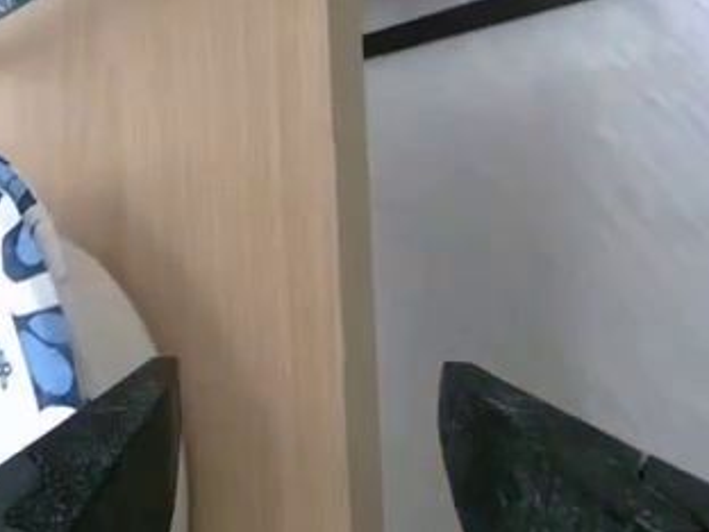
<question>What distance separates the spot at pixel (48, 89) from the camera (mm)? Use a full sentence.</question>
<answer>The distance from the camera to the spot at pixel (48, 89) is 231 millimetres.</answer>
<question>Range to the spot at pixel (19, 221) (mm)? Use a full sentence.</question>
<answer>The z-distance from the camera to the spot at pixel (19, 221) is 146 millimetres.</answer>
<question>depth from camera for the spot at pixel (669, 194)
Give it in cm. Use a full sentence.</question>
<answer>The spot at pixel (669, 194) lies at roughly 26.6 centimetres from the camera.</answer>
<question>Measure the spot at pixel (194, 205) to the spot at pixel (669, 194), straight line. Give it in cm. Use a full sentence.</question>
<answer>The direct distance between the spot at pixel (194, 205) and the spot at pixel (669, 194) works out to 16.7 centimetres.</answer>
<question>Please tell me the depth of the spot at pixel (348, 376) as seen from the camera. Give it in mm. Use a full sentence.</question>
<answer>From the viewpoint of this photo, the spot at pixel (348, 376) is 160 millimetres away.</answer>
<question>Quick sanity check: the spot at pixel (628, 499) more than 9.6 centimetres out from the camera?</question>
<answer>No</answer>
